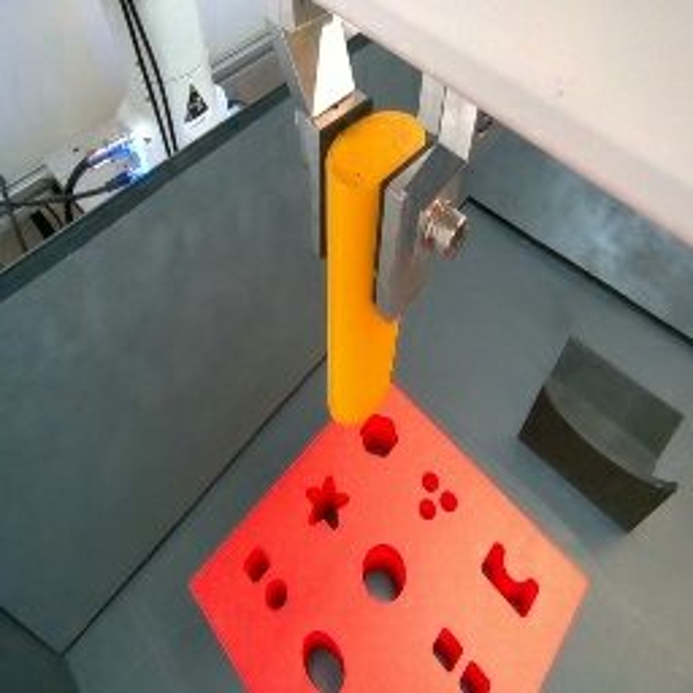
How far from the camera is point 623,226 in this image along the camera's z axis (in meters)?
0.54

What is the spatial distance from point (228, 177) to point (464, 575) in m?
0.36

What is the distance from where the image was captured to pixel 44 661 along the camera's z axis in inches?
13.30

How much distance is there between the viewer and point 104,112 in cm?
75.6

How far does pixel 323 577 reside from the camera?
1.129 feet

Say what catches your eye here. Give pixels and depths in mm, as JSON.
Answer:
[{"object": "board", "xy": [453, 537], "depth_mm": 357}, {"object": "dark fixture", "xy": [602, 429], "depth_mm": 451}]

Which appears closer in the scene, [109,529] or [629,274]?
[109,529]

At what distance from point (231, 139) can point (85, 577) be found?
0.34 metres

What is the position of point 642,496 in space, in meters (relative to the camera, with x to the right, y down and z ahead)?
(0.271, 0.099, 0.374)

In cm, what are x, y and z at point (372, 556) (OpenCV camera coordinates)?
(2.9, 13.4, 36.5)

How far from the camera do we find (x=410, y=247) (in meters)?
0.12

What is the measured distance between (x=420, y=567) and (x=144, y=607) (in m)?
0.25

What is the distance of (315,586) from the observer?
34.1cm

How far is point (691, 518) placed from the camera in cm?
41.1

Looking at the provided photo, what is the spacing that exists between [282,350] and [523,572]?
0.28 m

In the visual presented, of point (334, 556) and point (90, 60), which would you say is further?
point (90, 60)

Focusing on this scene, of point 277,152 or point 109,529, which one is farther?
point 277,152

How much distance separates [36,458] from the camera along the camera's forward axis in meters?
0.35
